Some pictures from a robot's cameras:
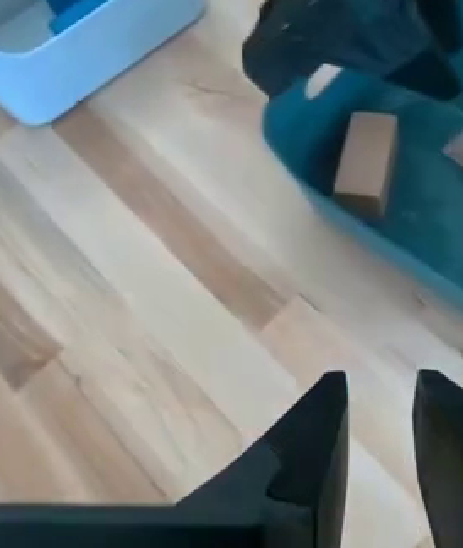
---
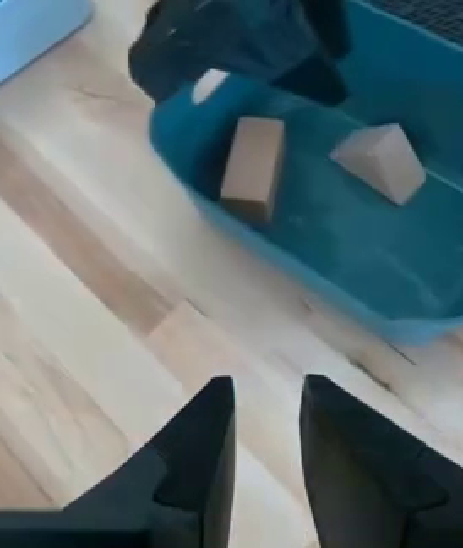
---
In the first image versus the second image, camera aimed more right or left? left
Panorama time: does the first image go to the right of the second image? no
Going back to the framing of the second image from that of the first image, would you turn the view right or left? right
